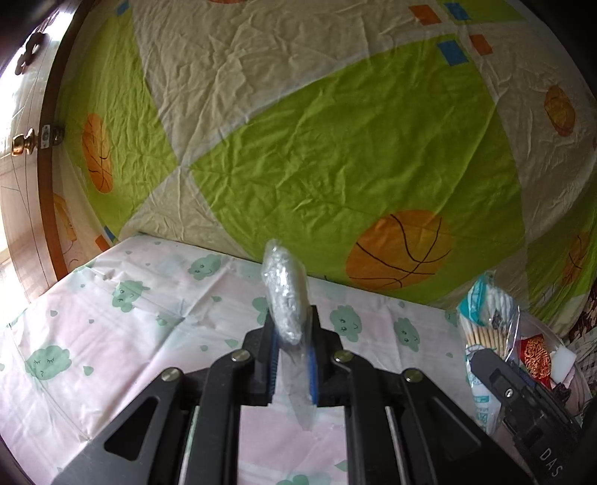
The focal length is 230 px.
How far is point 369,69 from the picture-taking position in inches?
7.12

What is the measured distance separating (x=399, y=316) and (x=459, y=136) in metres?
0.265

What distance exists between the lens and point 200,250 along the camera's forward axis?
1.161 feet

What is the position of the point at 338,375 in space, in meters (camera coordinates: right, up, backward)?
(0.017, -0.044, -0.074)

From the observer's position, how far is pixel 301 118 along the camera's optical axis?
22.2cm

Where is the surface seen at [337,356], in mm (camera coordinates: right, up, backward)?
(17, -39, -80)

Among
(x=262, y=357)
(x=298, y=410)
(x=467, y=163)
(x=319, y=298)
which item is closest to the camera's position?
(x=262, y=357)

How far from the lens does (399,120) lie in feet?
0.662

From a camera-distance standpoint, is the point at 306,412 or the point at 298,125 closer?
the point at 306,412

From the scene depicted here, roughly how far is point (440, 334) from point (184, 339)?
0.349 metres

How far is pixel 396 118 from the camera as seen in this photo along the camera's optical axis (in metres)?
0.201

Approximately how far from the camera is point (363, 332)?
0.882 feet

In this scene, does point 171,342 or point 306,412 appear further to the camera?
point 171,342

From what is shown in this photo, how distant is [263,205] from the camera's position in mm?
279

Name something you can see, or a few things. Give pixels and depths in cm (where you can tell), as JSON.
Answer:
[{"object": "brass knob", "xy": [21, 146]}, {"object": "cloud-print bedsheet", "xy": [123, 328], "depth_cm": 18.4}, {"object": "white sponge block", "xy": [562, 362]}, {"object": "small clear plastic packet", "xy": [286, 295]}, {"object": "wooden door", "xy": [22, 179]}]

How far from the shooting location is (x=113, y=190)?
0.322m

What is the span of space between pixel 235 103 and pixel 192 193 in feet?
0.447

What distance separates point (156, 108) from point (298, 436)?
41.0 cm
